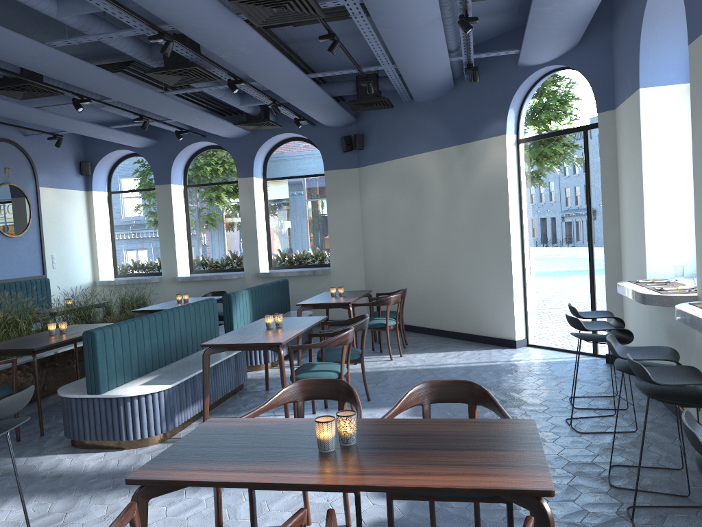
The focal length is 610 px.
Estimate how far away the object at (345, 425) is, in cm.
235.1
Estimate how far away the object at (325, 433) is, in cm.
229.3
